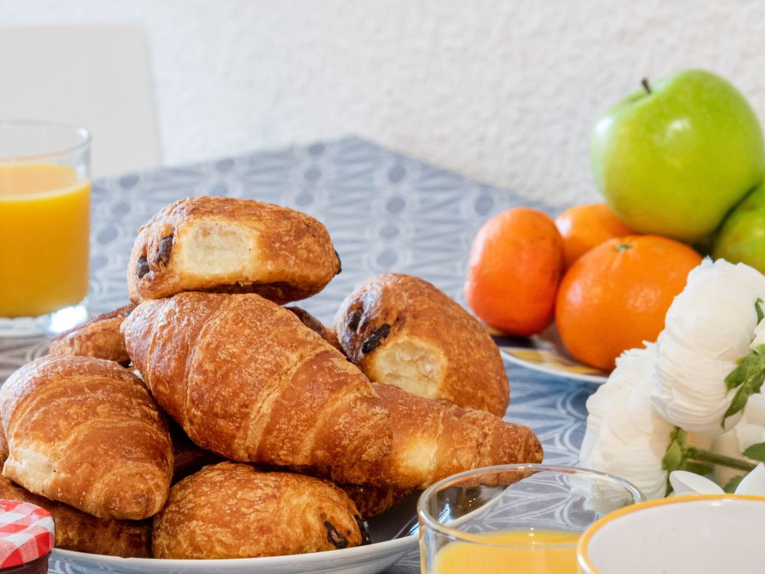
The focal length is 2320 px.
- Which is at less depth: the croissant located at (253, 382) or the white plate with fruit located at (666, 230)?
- The croissant.
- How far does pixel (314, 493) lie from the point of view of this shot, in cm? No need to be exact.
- 87 cm.
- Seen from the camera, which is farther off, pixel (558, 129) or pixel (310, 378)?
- Pixel (558, 129).
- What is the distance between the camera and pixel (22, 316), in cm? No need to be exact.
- 119 cm.
